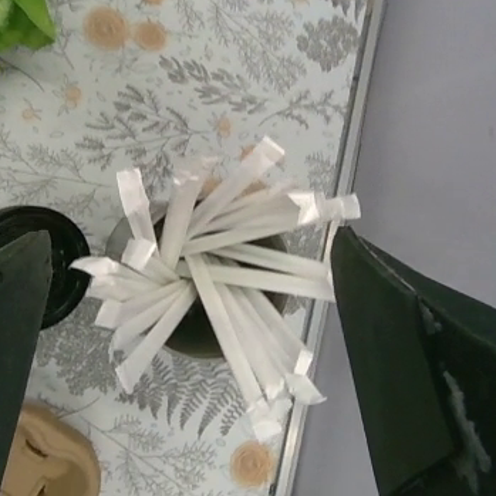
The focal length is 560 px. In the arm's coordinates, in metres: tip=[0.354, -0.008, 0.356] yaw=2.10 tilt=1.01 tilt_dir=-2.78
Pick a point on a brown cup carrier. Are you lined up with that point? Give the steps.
Brown cup carrier: pixel (51, 465)
Spot straight below the gripper: (97, 241)
Offset right in the image: about -0.034 m
Offset up in the image: about -0.173 m
Image right, in the arm's axes = (cos(yaw), sin(yaw)) = (cos(2.10), sin(2.10)) = (-0.505, 0.863)
Image up, in the arm's axes = (-sin(yaw), cos(yaw)) = (-0.863, -0.505)
Move = offset right * image right + offset up * image up = -0.034 * (-0.505, 0.863) + (-0.173) * (-0.863, -0.505) = (0.166, 0.058) m
Target = tip + move = (0.354, -0.008) + (0.166, 0.058) = (0.520, 0.050) m
Length of the move = sqrt(0.166^2 + 0.058^2) = 0.176 m
Lined up (within 0.02 m)? 0.176 >= 0.02, so no
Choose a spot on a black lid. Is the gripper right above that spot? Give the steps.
Black lid: pixel (7, 223)
Spot straight below the gripper: (97, 241)
Offset right in the image: about -0.068 m
Offset up in the image: about 0.012 m
Image right, in the arm's axes = (cos(yaw), sin(yaw)) = (cos(2.10), sin(2.10)) = (-0.505, 0.863)
Image up, in the arm's axes = (-sin(yaw), cos(yaw)) = (-0.863, -0.505)
Move = offset right * image right + offset up * image up = -0.068 * (-0.505, 0.863) + 0.012 * (-0.863, -0.505) = (0.024, -0.065) m
Target = tip + move = (0.354, -0.008) + (0.024, -0.065) = (0.378, -0.073) m
Length of the move = sqrt(0.024^2 + (-0.065)^2) = 0.069 m
Lined up (within 0.02 m)? 0.069 >= 0.02, so no
